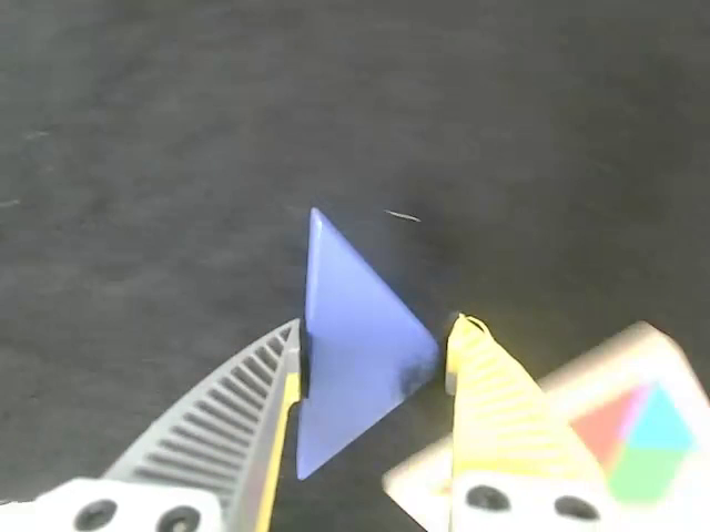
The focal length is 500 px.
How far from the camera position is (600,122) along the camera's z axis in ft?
0.495

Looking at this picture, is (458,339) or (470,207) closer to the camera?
(458,339)

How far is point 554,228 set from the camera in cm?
16.3

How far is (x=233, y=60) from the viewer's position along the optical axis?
14.0 centimetres

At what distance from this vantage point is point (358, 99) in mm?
145

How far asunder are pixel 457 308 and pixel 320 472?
0.291 feet

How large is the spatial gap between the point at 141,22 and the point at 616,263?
0.533ft

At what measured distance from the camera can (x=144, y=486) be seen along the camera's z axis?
0.245 feet

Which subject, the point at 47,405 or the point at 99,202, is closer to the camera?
the point at 99,202

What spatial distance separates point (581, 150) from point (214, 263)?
120mm

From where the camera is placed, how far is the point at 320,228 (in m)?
0.119

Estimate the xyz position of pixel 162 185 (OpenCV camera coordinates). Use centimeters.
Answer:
(-5.5, -2.2, 15.4)

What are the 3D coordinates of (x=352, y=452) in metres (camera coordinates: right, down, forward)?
(0.004, 0.076, 0.199)

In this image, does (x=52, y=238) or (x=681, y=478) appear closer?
(x=52, y=238)

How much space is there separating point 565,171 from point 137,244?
13.6 centimetres

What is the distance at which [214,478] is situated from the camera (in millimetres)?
81

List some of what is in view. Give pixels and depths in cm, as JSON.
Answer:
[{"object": "triangle", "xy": [355, 334], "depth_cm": 13.2}, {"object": "tray", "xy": [599, 371], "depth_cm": 18.7}]

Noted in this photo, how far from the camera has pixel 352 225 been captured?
0.160m
